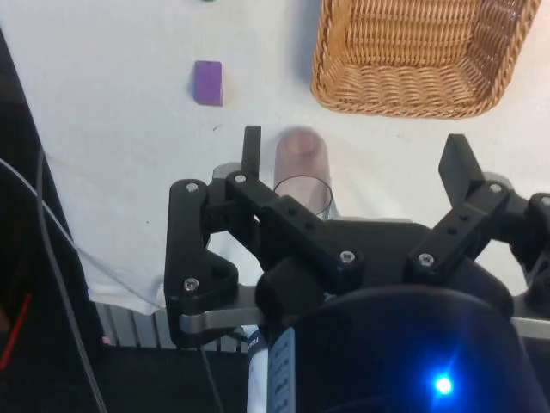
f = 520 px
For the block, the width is 1.3 in.
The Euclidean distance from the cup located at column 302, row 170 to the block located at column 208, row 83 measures 5.6 in.
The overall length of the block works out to 1.9 in.
